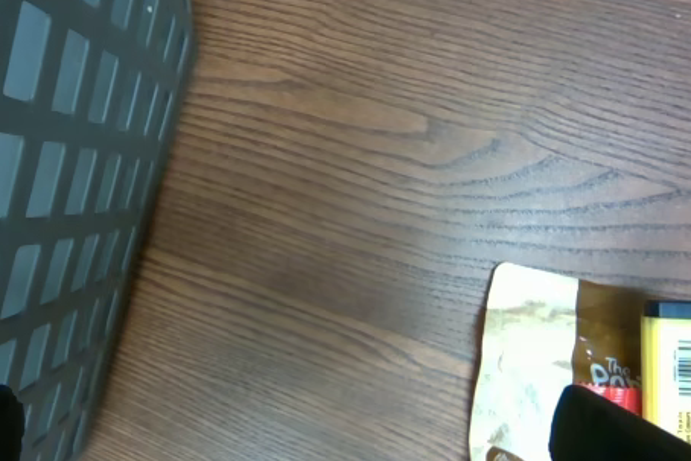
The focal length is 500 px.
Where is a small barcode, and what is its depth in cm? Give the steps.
Position in the image: (688, 367)
Edges: (687, 341), (687, 396)
Span in the image = 396 − 341 = 55 px
Real span ≈ 2.5 cm
Depth = focal length × real span / span in the image = 500 × 2.5 / 55 = 22.7 cm
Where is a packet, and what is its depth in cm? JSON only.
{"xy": [562, 321], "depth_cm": 26.2}
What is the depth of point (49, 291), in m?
0.191
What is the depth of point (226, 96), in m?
0.300
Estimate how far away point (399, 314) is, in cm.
28.8
